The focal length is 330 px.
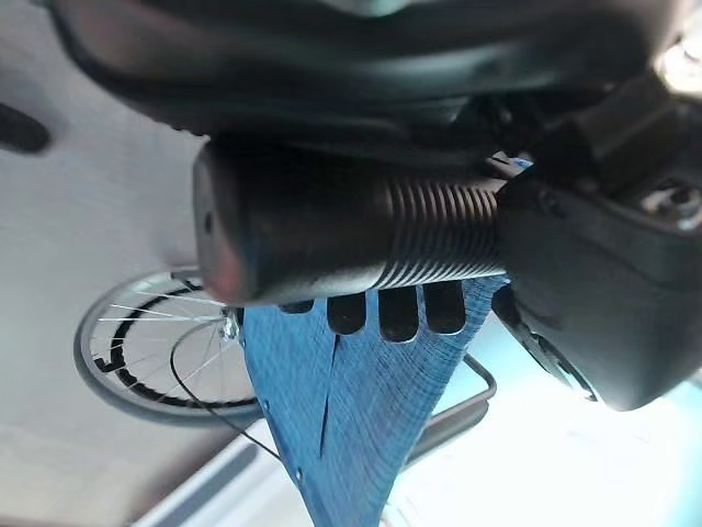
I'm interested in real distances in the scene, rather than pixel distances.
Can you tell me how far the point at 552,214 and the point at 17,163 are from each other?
0.82m

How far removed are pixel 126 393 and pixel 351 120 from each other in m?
0.60

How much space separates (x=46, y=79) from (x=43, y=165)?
0.14 metres

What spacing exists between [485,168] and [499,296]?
0.04 m

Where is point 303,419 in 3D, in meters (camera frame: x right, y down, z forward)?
(-0.074, 0.167, 0.383)

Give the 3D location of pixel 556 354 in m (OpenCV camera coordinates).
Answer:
(0.043, 0.018, 0.076)

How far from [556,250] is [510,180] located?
19 millimetres

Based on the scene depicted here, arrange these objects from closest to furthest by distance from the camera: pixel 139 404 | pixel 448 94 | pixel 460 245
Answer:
pixel 448 94
pixel 460 245
pixel 139 404

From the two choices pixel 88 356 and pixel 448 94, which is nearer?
pixel 448 94

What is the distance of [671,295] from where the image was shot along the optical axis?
0.159 ft

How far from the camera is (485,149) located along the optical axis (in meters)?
0.07

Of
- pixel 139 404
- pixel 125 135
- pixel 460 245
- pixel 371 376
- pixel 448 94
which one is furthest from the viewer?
pixel 125 135

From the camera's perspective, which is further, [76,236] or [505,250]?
[76,236]

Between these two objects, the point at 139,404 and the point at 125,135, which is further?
the point at 125,135

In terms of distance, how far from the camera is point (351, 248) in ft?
0.20

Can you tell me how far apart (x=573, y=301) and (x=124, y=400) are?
0.61 m

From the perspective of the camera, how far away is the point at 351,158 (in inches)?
2.53

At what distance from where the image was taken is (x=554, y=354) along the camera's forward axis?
77mm

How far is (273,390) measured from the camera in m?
0.46

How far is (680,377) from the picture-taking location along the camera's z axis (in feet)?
0.18

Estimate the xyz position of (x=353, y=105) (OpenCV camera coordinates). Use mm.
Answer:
(-2, -26, 52)

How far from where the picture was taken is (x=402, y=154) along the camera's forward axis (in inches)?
2.67

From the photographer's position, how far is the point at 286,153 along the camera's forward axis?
57mm
